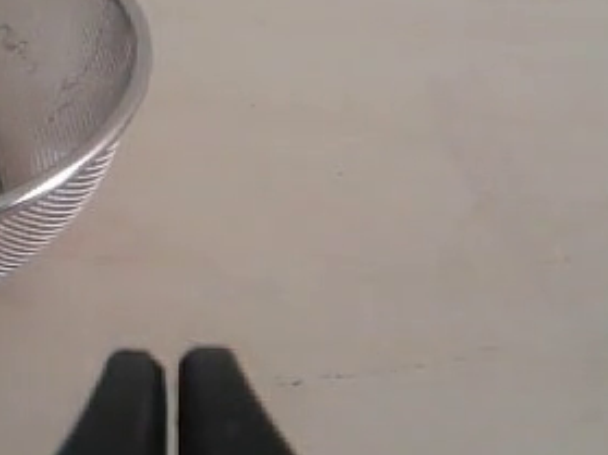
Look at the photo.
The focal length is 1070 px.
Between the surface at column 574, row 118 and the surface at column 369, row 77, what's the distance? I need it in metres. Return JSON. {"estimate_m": 0.090}
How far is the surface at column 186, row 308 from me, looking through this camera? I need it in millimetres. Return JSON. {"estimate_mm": 367}
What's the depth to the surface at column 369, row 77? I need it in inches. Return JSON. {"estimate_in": 19.5}
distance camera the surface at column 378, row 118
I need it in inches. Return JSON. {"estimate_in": 18.5}
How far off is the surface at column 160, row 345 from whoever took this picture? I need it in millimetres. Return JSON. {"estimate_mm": 353}
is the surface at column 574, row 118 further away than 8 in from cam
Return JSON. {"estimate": true}
